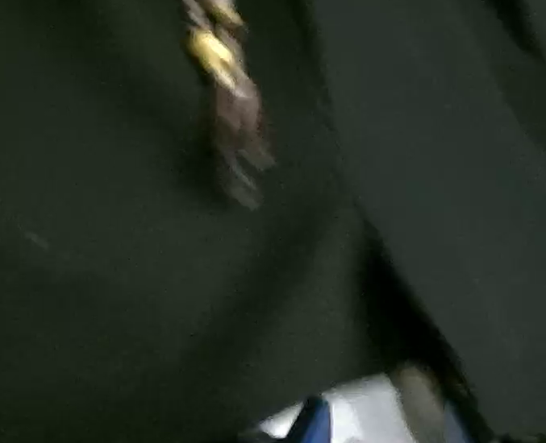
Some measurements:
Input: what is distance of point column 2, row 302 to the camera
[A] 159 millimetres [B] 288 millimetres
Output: A
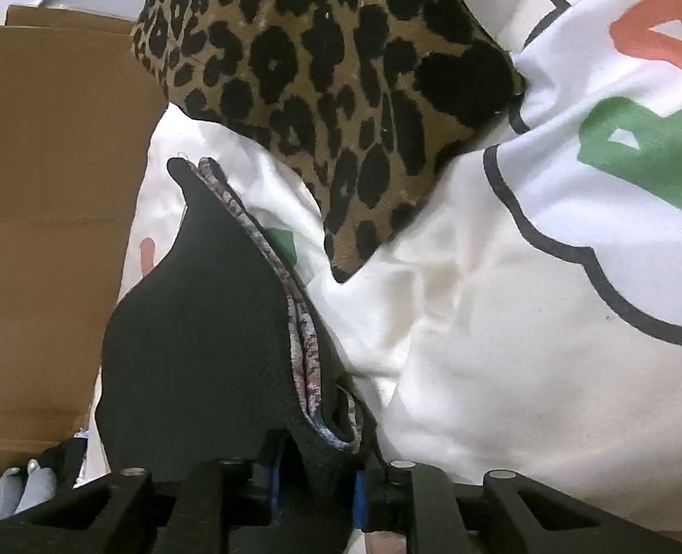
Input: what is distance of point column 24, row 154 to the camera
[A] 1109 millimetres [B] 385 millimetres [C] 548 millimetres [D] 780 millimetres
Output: B
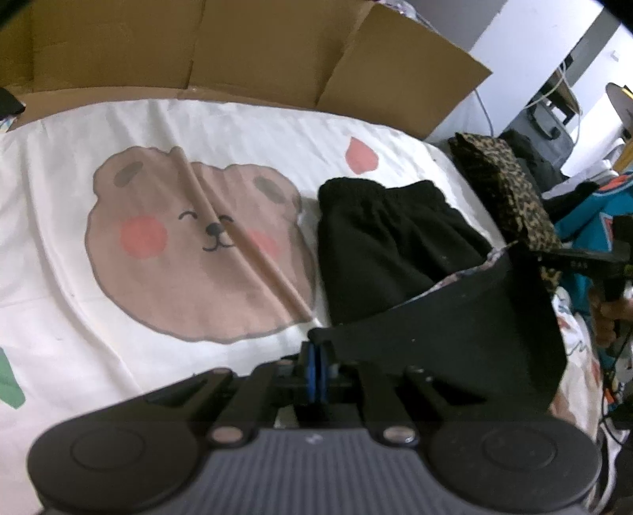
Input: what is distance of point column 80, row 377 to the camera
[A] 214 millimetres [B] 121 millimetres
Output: B
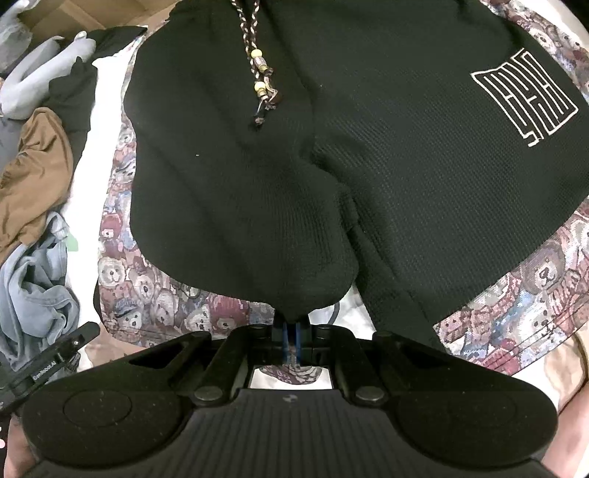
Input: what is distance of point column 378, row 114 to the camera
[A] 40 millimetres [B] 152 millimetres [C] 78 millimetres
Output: B
